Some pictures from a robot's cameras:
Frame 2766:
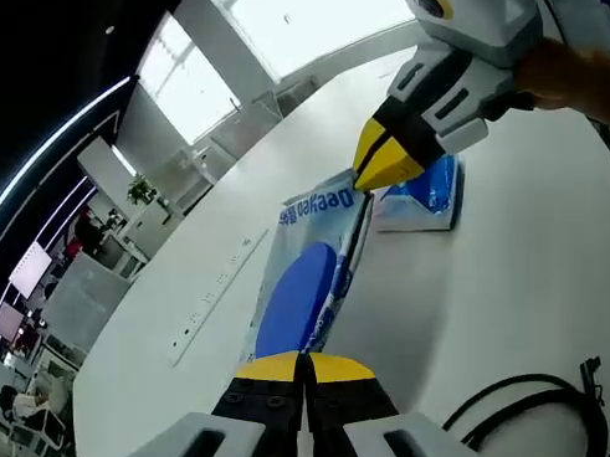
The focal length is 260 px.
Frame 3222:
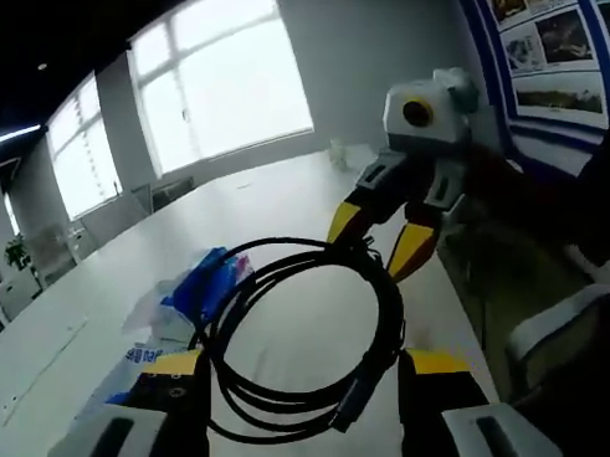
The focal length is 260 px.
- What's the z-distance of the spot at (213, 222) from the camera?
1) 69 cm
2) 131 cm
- 1
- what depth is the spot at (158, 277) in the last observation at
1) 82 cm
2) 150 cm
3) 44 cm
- 3
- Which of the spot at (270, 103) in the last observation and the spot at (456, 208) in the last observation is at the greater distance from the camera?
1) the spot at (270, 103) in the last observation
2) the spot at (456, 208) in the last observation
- 1
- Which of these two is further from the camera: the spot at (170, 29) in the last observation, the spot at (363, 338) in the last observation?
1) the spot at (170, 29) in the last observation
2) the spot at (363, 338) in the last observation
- 1
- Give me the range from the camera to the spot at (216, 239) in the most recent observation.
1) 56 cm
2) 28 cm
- 1
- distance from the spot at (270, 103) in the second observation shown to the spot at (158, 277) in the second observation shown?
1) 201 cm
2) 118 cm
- 1
